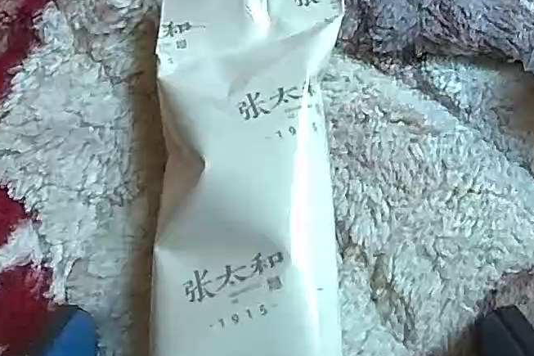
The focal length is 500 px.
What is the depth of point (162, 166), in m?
0.12
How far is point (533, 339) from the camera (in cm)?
9.4
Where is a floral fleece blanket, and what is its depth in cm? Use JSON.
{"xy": [455, 190], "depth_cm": 12.6}
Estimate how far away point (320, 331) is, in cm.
9.8
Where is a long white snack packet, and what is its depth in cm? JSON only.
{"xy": [246, 272], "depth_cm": 9.9}
